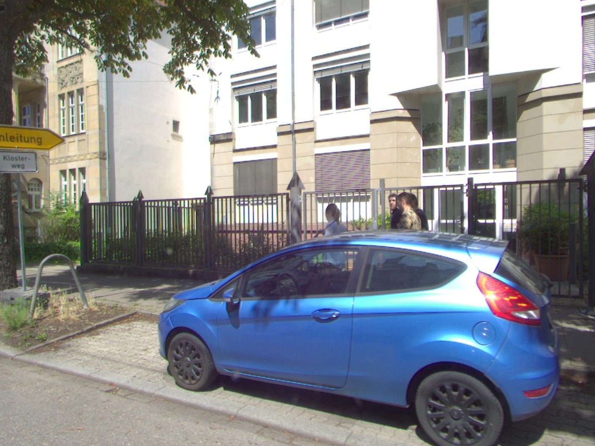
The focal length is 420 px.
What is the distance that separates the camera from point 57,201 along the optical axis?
23328 millimetres

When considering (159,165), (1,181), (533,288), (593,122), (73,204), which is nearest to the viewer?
(533,288)

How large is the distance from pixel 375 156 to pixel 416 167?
1409 mm

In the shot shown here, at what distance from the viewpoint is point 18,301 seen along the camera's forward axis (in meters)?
6.24

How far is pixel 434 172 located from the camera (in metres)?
14.7

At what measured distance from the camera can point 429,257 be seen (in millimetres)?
3080

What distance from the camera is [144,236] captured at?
451 inches

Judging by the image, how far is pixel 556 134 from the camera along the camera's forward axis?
461 inches

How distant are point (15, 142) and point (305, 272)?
520 centimetres

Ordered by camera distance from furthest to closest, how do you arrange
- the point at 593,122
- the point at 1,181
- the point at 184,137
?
the point at 184,137 > the point at 593,122 > the point at 1,181

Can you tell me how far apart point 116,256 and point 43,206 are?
14.6 meters

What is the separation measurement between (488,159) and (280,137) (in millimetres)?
7924

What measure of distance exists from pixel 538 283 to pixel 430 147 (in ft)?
38.2

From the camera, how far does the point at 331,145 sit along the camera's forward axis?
1509cm

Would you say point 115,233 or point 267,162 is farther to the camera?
point 267,162

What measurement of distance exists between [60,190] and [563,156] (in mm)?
23566

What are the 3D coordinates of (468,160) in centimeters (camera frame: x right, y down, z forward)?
(547, -191, 1333)

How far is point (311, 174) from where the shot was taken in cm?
1548

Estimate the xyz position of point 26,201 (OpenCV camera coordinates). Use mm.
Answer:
(-14586, -1116, 22462)

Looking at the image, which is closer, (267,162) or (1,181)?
(1,181)

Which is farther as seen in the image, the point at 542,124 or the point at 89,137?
the point at 89,137

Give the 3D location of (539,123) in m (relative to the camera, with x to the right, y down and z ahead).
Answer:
(6.94, -2.76, 11.99)

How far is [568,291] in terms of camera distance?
303 inches
